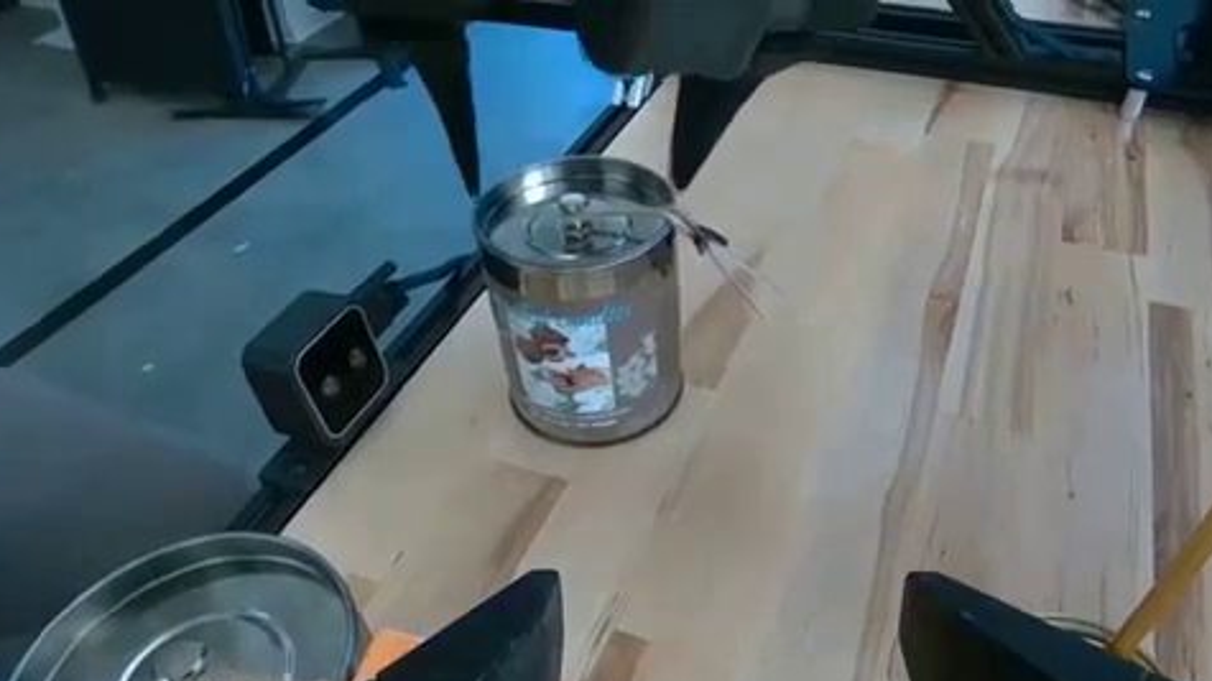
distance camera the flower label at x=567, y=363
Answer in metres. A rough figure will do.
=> 0.31 m
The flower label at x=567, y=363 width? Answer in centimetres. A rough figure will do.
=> 6 cm
